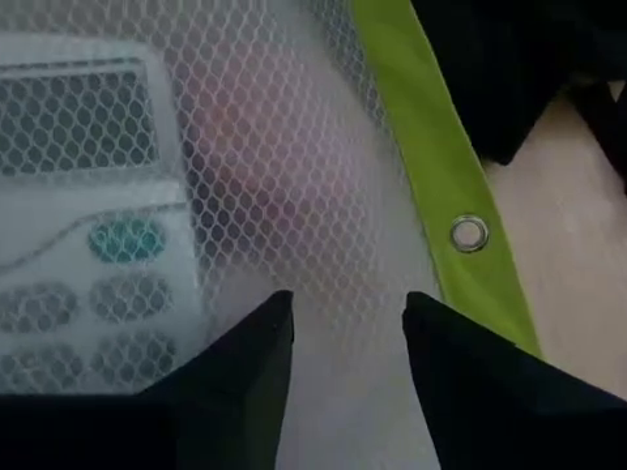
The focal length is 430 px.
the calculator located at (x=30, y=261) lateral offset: 8.5 cm left
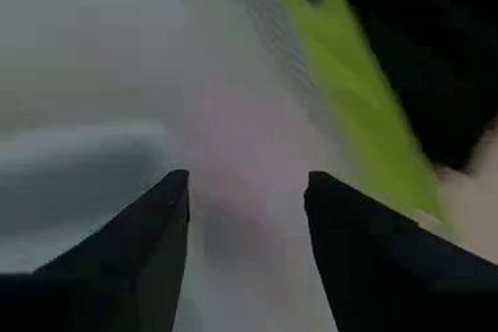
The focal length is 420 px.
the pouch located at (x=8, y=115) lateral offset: 10.1 cm left
